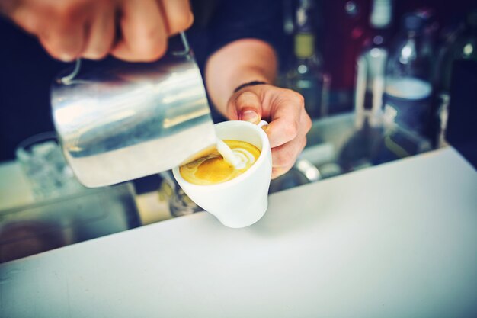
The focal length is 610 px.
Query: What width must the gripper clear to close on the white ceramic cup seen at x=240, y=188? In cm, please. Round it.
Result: Around 9 cm across.
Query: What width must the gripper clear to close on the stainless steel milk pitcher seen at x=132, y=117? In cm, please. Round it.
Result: Around 9 cm across.
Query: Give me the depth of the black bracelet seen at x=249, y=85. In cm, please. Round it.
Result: 65 cm or so.
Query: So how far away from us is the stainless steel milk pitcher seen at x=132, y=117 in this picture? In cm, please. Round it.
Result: Estimated at 45 cm.
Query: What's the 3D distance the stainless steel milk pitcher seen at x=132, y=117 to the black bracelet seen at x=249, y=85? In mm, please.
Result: Roughly 225 mm in a straight line.
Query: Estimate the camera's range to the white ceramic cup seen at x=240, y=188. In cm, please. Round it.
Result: Its depth is about 48 cm.
